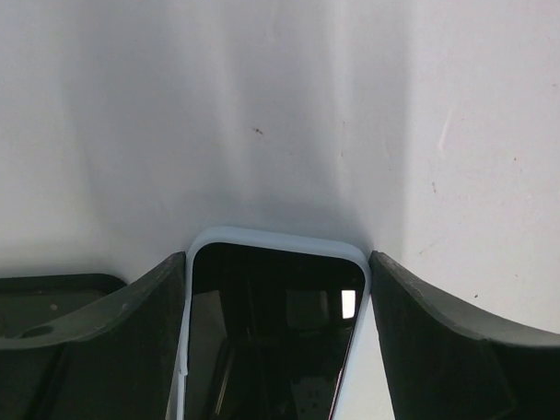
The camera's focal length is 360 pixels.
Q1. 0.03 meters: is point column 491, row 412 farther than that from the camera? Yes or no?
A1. Yes

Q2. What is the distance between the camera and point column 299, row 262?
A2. 0.143 meters

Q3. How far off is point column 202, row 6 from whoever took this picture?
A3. 0.122 meters

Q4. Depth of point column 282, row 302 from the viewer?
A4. 0.149 meters

